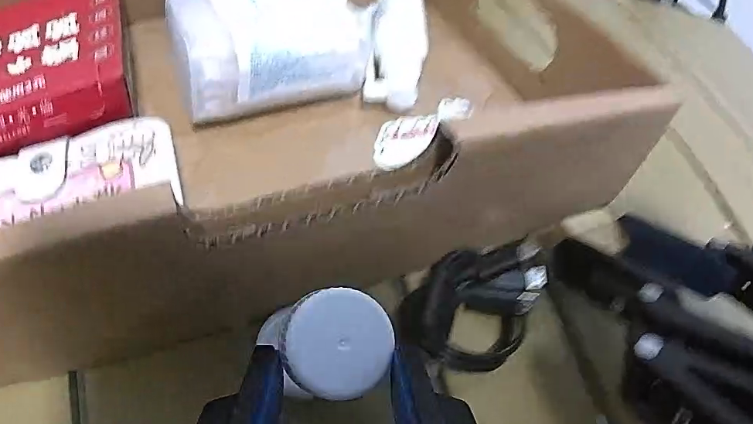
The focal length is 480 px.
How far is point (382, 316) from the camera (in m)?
0.120
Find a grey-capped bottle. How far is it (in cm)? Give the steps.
Location: (339, 352)
Edges: (303, 297), (360, 397)
Size in the image = √((360 − 303)² + (397 − 297)²) = 115 px
Physical size ≈ 2.9 cm
Distance from the camera = focal length × physical size / size in the image = 480 × 2.9 / 115 = 12.1 cm
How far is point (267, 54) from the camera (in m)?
0.177
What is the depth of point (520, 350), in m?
0.158
